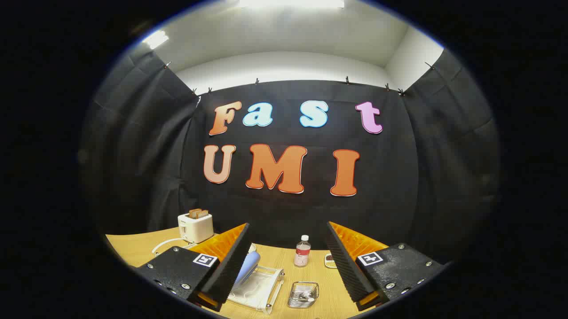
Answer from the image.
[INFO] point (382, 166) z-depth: 710 mm.
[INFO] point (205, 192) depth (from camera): 882 mm.
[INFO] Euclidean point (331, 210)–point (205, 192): 825 mm.
